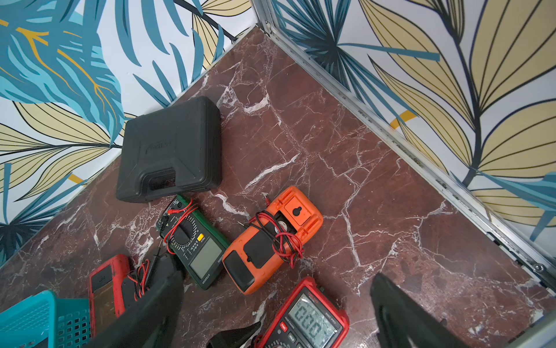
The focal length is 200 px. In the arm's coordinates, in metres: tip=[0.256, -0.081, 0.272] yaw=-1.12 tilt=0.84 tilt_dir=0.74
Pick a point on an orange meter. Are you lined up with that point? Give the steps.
Orange meter: at (282, 227)
Where the gripper would land, going straight down: (320, 256)
Gap right in the picture ≈ -0.053 m
Gap up in the picture ≈ 0.040 m
Picture right, in the arm's axes = (cos(yaw), sin(yaw)) = (cos(-1.12), sin(-1.12)) = (0.436, -0.900)
Picture up, in the arm's axes = (-sin(yaw), cos(yaw)) = (0.900, 0.436)
Move = gap right · picture right + gap up · picture up = -0.053 · (0.436, -0.900) + 0.040 · (0.900, 0.436) = (0.013, 0.065) m
Goal = tip + move = (0.256, -0.081) + (0.013, 0.065) = (0.269, -0.016) m
Length of the move = √(0.013² + 0.065²) = 0.066 m
Lined up (within 0.02 m)? 0.066 ≥ 0.02, so no
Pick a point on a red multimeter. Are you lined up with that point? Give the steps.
Red multimeter: at (309, 324)
Where the gripper would land, going straight down: (320, 256)
Gap right in the picture ≈ -0.015 m
Gap up in the picture ≈ -0.079 m
Picture right, in the arm's axes = (cos(yaw), sin(yaw)) = (cos(-1.12), sin(-1.12)) = (0.436, -0.900)
Picture up, in the arm's axes = (-sin(yaw), cos(yaw)) = (0.900, 0.436)
Move = gap right · picture right + gap up · picture up = -0.015 · (0.436, -0.900) + (-0.079) · (0.900, 0.436) = (-0.078, -0.021) m
Goal = tip + move = (0.256, -0.081) + (-0.078, -0.021) = (0.178, -0.102) m
Length of the move = √((-0.078)² + (-0.021)²) = 0.081 m
Lined up (within 0.02 m)? 0.081 ≥ 0.02, so no
